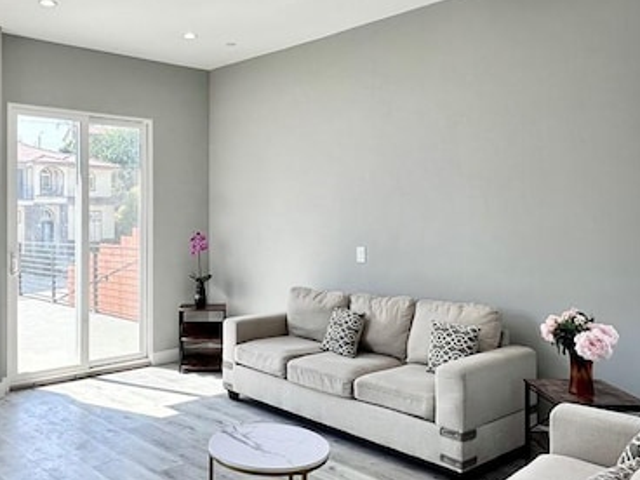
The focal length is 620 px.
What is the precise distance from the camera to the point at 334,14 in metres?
4.66

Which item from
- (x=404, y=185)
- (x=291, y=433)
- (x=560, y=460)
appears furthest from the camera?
(x=404, y=185)

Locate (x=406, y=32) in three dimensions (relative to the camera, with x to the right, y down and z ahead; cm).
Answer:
(63, -156, 468)

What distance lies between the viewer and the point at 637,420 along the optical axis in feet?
8.68

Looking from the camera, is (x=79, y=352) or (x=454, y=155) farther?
(x=79, y=352)

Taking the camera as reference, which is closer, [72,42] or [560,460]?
[560,460]

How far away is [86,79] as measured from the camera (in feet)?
17.5

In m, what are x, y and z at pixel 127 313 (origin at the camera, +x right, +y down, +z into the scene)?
(-1.87, 0.72, 5.82)

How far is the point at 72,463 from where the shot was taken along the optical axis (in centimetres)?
349

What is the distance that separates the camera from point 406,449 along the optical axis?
145 inches

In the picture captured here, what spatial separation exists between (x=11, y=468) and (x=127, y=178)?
10.1 ft

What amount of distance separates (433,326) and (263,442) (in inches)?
60.8

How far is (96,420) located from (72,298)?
4.89ft

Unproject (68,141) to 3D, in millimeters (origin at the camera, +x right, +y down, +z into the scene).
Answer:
(-2283, -894, 5298)

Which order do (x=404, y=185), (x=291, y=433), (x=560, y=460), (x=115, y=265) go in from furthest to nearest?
(x=115, y=265) → (x=404, y=185) → (x=291, y=433) → (x=560, y=460)

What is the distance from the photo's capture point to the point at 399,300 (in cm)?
457

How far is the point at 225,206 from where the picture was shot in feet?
20.4

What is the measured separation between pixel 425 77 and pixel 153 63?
2.76 m

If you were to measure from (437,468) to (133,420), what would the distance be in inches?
81.6

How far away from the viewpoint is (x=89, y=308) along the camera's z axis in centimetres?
547

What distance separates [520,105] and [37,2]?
11.1 ft

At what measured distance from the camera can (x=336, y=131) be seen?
5180mm
